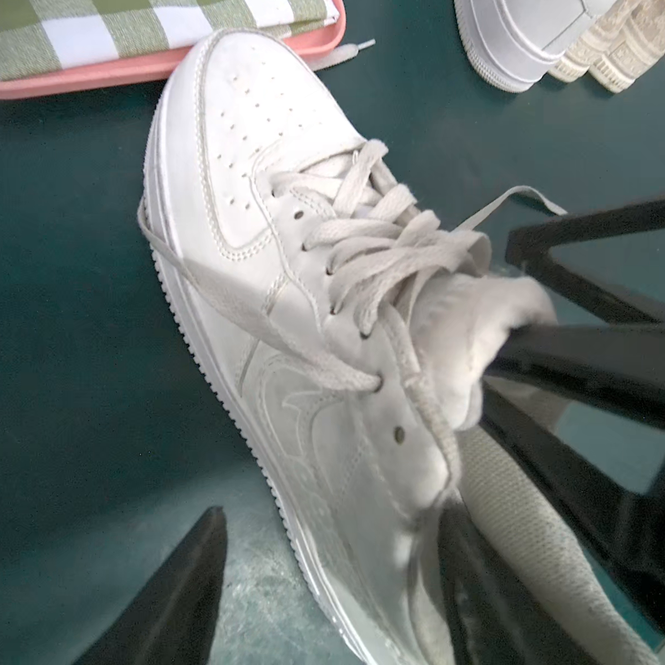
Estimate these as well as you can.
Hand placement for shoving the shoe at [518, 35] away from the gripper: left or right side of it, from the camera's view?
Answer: Left.
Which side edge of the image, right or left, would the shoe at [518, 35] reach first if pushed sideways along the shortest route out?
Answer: Right.
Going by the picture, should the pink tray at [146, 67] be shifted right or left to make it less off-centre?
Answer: Right.
